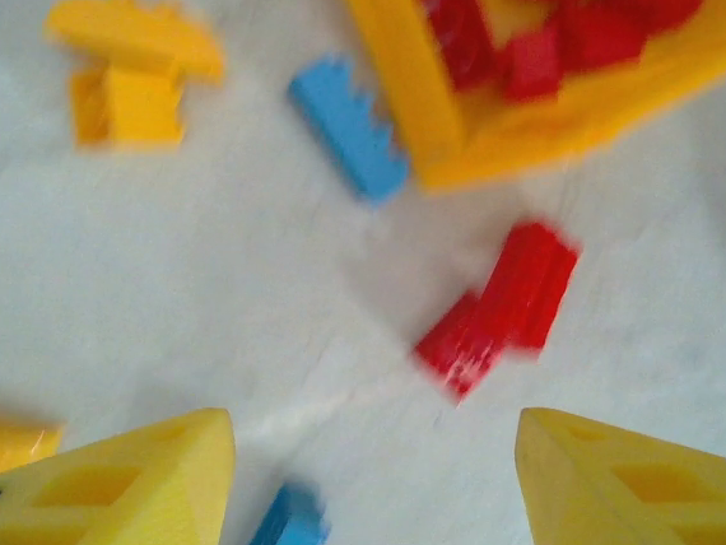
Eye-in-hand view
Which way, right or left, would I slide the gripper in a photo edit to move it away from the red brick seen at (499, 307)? left
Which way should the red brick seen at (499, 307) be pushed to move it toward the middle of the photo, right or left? left
